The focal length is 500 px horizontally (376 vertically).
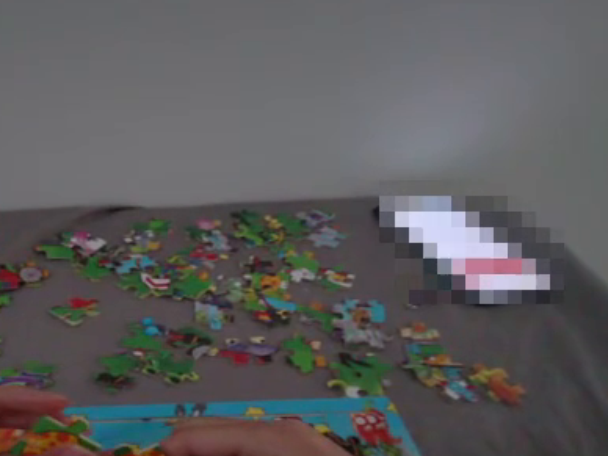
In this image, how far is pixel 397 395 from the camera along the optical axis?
1.091 feet

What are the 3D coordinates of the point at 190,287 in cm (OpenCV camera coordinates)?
(-8.3, 5.5, 38.1)

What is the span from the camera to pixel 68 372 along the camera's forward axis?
28.0 cm

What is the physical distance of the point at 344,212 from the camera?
0.523m

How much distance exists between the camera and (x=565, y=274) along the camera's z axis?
48.9cm

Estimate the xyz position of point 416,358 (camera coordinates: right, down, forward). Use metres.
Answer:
(0.080, 0.121, 0.370)

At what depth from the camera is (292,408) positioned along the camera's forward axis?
0.301 meters

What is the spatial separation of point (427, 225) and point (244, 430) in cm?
39.0

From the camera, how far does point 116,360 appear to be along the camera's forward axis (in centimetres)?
29.9

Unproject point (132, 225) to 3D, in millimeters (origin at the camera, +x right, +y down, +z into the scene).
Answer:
(-145, -9, 439)

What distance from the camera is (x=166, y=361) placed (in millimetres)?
309

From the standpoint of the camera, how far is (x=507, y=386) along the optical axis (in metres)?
0.364

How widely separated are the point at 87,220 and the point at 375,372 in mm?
287

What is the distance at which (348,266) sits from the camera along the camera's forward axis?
456 mm
